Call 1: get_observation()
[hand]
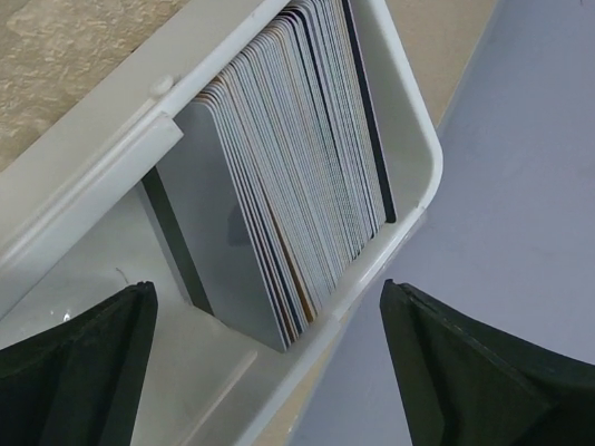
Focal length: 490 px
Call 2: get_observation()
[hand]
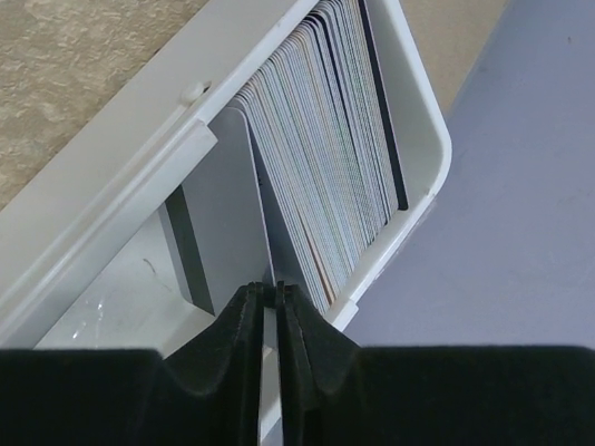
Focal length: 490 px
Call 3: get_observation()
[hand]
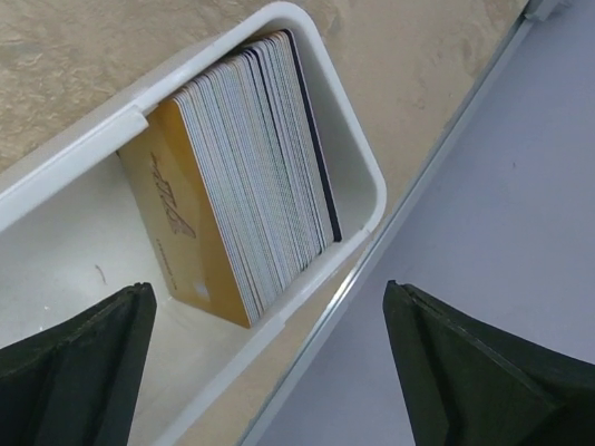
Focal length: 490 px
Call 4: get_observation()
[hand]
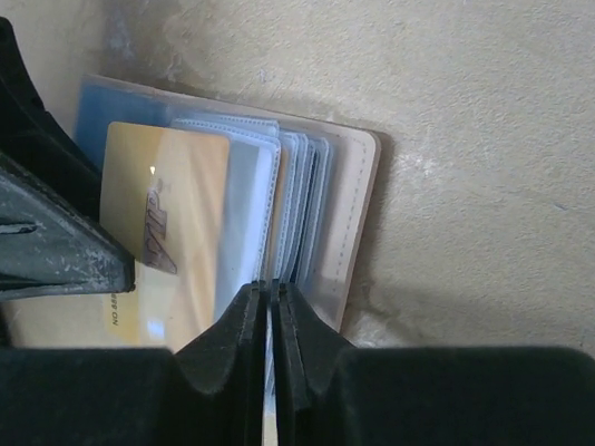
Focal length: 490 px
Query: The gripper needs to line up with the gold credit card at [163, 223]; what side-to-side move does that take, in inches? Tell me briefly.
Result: Best guess: 1.5 inches to the left.
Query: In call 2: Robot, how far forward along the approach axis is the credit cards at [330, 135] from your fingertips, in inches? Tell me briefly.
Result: Estimated 1.3 inches.
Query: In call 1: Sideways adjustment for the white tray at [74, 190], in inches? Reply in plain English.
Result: 1.5 inches to the left to line up with the white tray at [74, 190].
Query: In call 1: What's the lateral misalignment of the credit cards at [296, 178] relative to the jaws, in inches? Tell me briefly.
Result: For the credit cards at [296, 178]: 0.3 inches to the right.
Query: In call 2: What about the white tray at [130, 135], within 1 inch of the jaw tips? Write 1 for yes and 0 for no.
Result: 0
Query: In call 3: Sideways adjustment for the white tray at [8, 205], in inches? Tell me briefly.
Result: Maybe 2.6 inches to the left.
